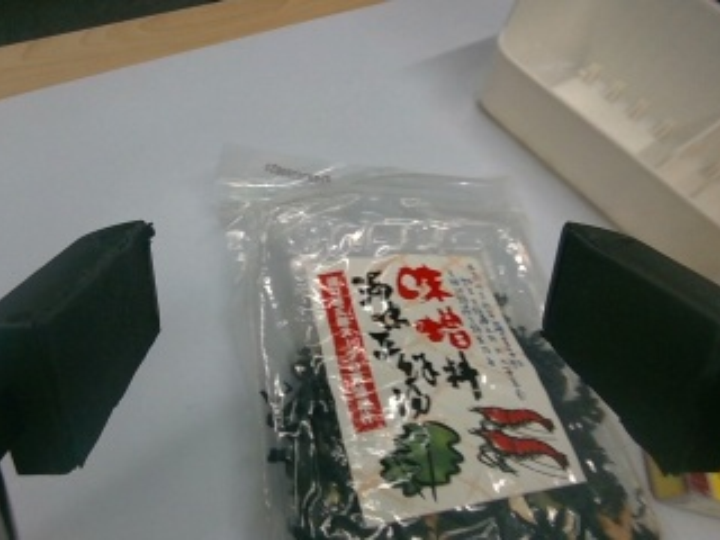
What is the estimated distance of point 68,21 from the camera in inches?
51.49

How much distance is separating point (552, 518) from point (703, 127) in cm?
33.9

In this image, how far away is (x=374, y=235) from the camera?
0.943 ft

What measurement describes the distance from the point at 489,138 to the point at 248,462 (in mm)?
284

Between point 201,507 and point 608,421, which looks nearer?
point 201,507

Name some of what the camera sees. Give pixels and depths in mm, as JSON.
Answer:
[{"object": "dried seaweed bag", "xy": [419, 381], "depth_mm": 217}]

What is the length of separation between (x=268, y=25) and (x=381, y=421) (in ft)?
1.09

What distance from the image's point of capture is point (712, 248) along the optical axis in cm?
30.4

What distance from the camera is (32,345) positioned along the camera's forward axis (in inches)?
2.33

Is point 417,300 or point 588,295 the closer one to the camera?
point 588,295

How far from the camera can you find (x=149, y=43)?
1.128 feet

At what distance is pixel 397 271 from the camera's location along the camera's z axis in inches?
9.90

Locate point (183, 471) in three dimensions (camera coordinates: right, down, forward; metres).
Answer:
(-0.072, 0.082, 0.192)

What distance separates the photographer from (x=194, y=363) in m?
0.22

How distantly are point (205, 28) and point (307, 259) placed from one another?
0.767 ft

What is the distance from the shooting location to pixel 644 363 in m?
0.08

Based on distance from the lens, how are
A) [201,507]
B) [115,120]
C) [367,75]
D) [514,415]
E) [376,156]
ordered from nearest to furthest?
1. [201,507]
2. [514,415]
3. [115,120]
4. [376,156]
5. [367,75]

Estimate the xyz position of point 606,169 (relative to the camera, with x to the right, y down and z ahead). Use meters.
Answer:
(0.159, -0.065, 0.328)
